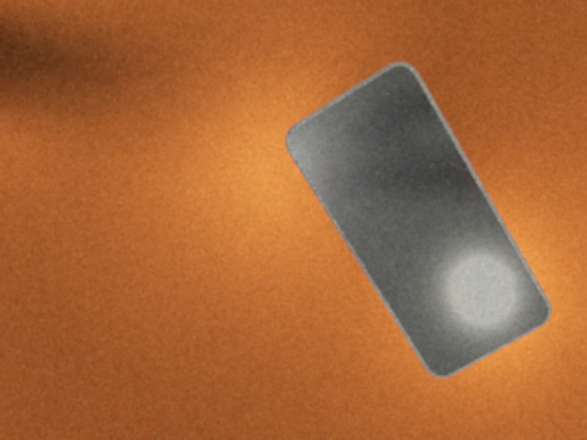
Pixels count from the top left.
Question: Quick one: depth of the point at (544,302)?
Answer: Roughly 27.1 centimetres.

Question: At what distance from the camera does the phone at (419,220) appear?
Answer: Its depth is about 27.5 centimetres.

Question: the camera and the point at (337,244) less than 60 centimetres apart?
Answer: Yes.

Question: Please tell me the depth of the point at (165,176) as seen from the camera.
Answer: Depth: 30.2 centimetres.

